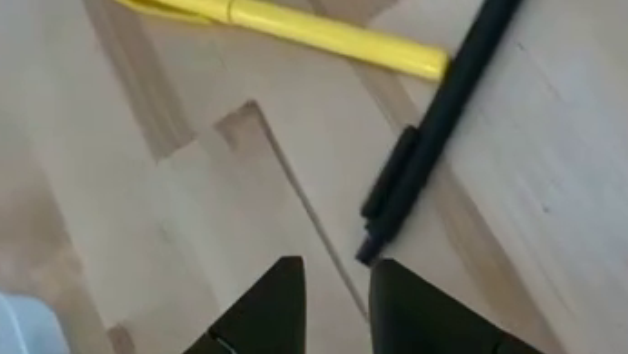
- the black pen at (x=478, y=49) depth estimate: 17 cm
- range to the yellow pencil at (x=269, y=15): 19 cm
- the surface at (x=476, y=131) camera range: 18 cm
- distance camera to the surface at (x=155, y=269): 20 cm
